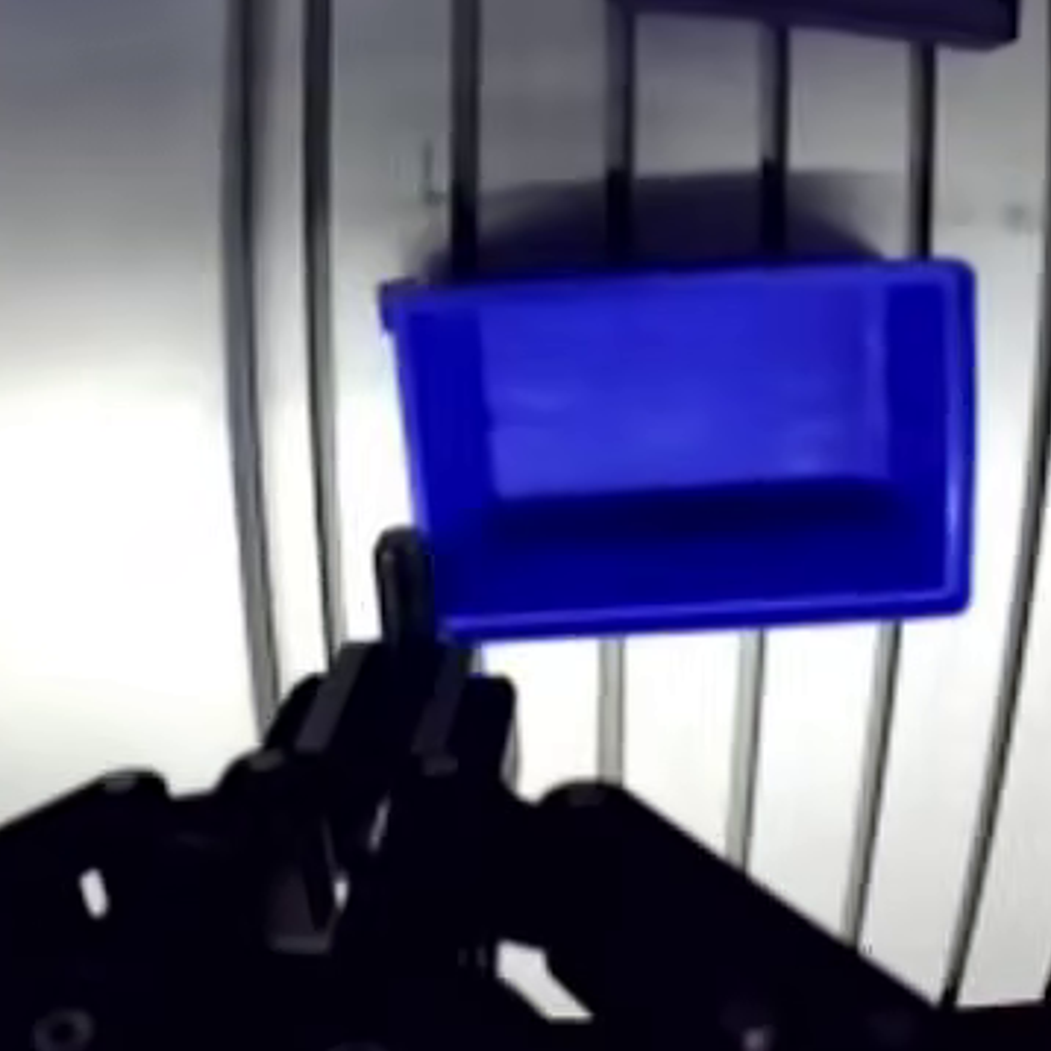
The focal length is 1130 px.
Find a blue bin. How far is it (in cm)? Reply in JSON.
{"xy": [694, 430], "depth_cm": 37.3}
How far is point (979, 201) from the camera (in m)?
0.349
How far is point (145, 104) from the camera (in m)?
0.327
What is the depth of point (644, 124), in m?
0.342
